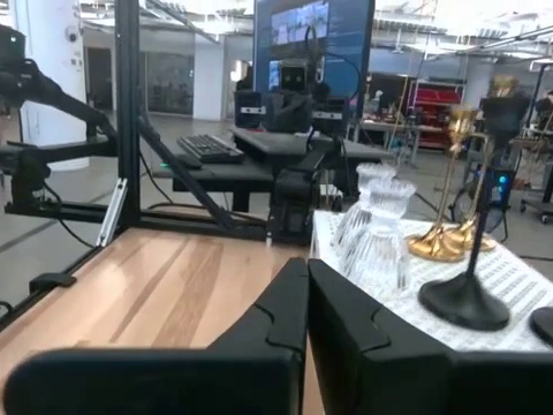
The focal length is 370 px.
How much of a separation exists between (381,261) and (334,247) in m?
0.10

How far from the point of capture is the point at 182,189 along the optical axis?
40.21 inches

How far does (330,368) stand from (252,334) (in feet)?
0.07

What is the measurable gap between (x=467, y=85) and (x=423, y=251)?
4.88m

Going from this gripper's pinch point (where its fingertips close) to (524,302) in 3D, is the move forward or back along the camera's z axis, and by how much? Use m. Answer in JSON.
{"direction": "forward", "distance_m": 0.221}

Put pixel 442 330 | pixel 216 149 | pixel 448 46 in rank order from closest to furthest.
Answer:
1. pixel 442 330
2. pixel 216 149
3. pixel 448 46

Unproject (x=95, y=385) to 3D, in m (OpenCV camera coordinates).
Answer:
(-0.017, 0.017, 0.034)

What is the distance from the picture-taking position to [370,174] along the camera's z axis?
14.71 inches

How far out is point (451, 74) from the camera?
4502mm

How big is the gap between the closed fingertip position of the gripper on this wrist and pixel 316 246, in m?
0.33

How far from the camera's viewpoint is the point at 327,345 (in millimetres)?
76

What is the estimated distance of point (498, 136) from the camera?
0.27 metres

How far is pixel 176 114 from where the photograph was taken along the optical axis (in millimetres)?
4287

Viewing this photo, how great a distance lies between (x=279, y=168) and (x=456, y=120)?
2.534 ft

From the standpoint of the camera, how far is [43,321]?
479mm

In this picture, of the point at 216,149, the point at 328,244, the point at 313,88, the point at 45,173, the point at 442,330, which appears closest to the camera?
the point at 442,330

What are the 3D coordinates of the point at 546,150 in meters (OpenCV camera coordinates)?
(3.186, -0.671, 4.450)

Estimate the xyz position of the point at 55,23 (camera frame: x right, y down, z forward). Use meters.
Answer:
(-1.996, -1.661, 3.354)

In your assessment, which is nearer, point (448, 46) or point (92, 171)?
point (92, 171)

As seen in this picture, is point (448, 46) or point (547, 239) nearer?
point (547, 239)

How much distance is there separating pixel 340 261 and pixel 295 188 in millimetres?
408

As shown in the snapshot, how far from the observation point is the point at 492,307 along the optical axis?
0.29 m

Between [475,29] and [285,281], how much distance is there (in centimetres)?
521.6

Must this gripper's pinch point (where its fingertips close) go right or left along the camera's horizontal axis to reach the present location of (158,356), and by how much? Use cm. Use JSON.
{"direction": "left", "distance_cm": 2.0}

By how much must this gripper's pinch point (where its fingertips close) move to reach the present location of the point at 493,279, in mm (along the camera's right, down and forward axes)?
(204, 52, 260)

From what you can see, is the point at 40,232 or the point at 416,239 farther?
the point at 40,232

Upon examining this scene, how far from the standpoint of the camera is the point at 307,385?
420 mm
